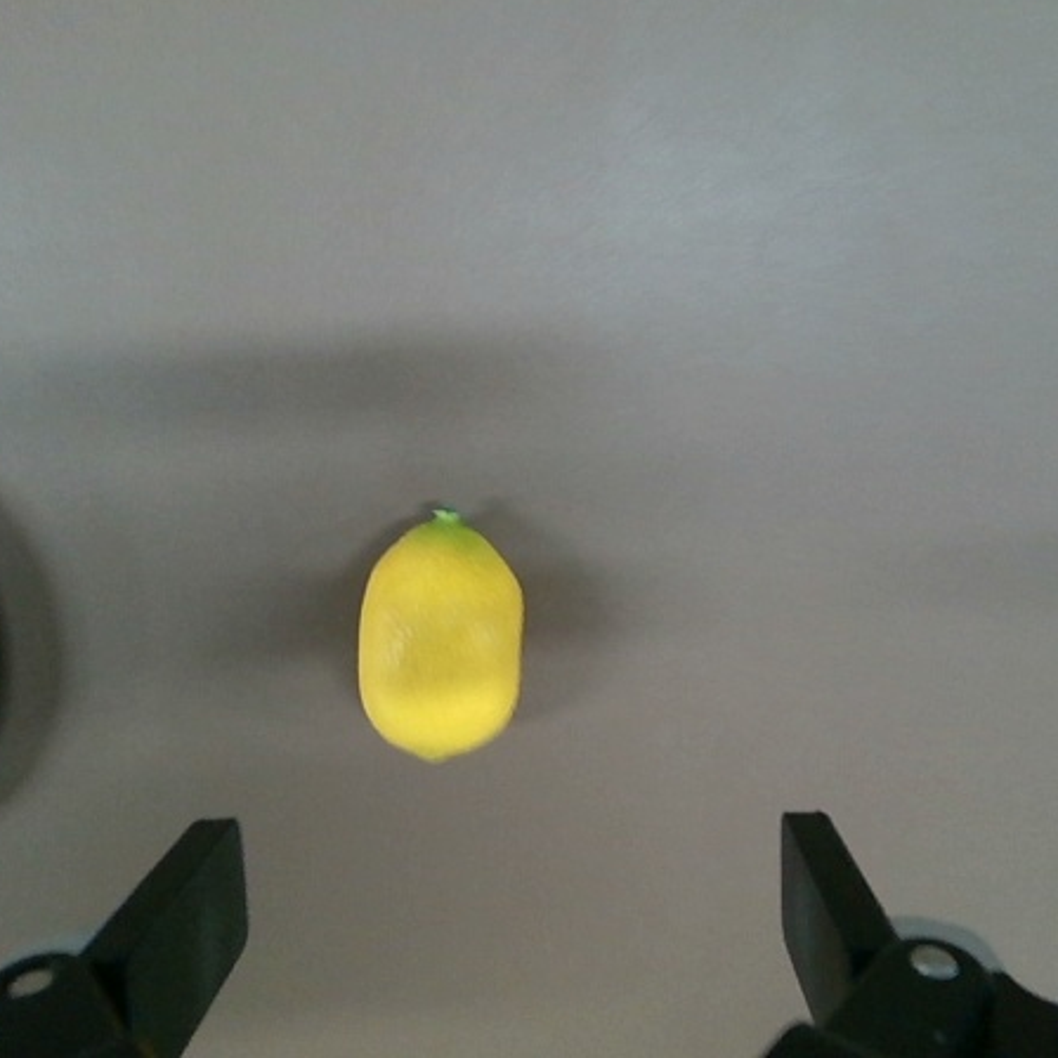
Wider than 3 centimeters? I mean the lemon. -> Yes
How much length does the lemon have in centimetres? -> 9.3
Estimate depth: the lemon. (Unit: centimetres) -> 32.2
